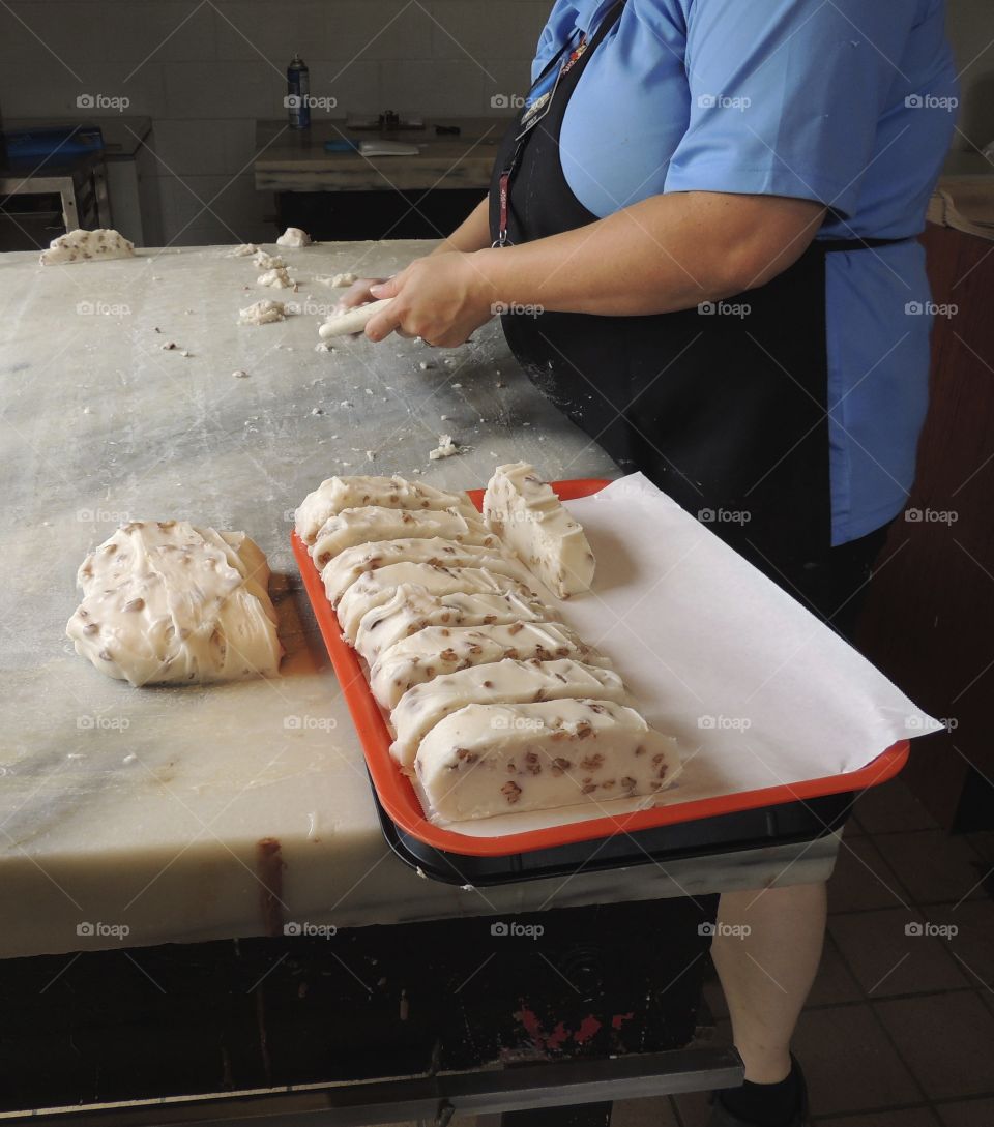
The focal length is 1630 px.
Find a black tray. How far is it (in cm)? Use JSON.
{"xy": [626, 844], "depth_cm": 98.8}
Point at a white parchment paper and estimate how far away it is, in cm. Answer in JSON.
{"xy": [719, 659], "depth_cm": 112.6}
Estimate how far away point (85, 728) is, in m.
1.069
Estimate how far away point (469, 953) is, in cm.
107.9
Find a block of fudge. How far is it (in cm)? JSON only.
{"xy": [541, 759], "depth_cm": 96.8}
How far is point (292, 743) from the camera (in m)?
1.059
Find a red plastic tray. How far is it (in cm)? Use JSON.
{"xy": [534, 838], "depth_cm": 95.3}
